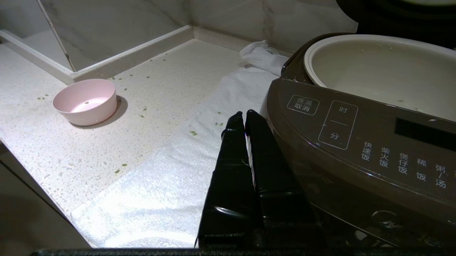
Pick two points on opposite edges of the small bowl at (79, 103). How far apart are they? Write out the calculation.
True size ≈ 12.4 cm
Opposite edges: (55, 108), (116, 97)
Apparent size = √((116 − 55)² + (108 − 97)²) = 62 px
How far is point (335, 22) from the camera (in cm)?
53.1
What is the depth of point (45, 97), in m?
0.548
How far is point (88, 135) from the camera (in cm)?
45.3
